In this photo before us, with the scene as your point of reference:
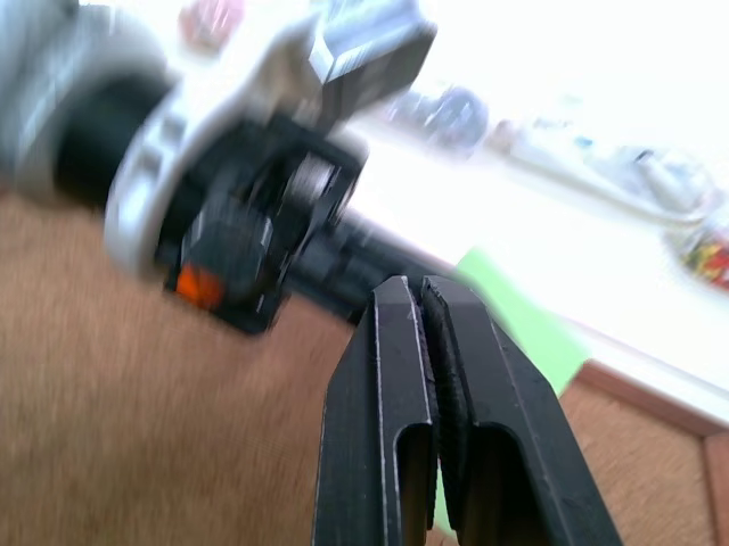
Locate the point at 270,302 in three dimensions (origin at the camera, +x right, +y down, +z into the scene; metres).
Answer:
(-0.023, 0.008, 0.118)

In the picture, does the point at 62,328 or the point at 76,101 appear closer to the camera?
the point at 76,101

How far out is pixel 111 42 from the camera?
0.105 m

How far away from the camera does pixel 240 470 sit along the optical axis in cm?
15.7

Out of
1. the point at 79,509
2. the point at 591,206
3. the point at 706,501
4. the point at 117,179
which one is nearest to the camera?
the point at 117,179

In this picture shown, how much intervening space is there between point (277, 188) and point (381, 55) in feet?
0.148

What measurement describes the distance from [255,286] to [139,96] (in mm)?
53

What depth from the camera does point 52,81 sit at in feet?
0.326

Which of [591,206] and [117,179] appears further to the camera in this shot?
[591,206]

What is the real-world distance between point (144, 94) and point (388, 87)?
2.65 inches

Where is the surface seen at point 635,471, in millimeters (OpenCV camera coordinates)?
(119, 86, 191)

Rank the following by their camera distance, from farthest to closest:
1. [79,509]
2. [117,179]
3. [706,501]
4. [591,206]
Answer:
[591,206], [706,501], [79,509], [117,179]

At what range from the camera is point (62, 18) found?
101 mm

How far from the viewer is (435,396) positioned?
0.064 metres

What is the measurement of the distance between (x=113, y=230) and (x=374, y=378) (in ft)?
0.241

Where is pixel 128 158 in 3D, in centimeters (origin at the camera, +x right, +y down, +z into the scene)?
(-5.1, -2.5, 9.9)

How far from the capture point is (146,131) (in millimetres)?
100

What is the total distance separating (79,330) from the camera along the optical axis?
18.9cm

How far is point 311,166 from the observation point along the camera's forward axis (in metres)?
0.119

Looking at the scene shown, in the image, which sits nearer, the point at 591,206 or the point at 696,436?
the point at 696,436

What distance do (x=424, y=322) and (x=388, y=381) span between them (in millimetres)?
19

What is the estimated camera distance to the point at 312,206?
12.0cm

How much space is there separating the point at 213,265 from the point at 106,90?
4.8 centimetres
